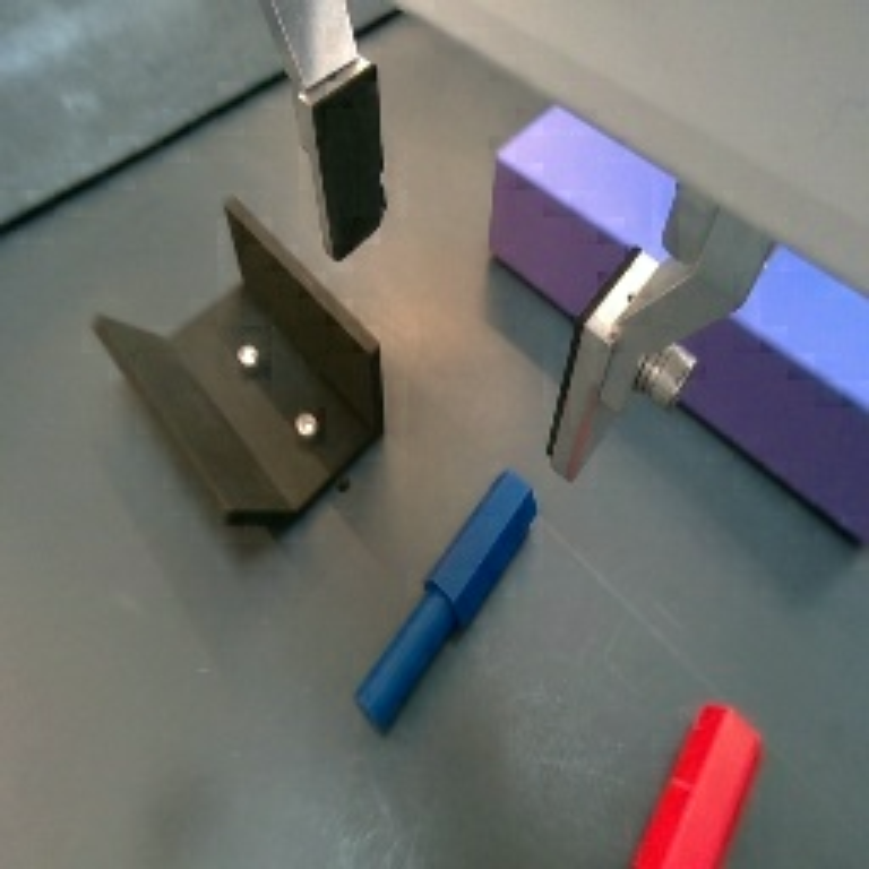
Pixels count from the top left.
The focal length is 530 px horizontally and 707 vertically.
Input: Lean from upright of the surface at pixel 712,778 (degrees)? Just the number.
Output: 88
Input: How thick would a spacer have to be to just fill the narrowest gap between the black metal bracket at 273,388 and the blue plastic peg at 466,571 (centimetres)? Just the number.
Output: 6
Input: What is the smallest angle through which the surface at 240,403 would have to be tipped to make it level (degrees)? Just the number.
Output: 0
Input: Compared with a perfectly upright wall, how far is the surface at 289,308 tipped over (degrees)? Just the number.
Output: 3
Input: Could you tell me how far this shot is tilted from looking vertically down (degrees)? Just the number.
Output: 37
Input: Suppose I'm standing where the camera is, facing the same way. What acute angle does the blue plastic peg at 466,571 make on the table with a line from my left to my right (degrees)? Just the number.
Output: 49
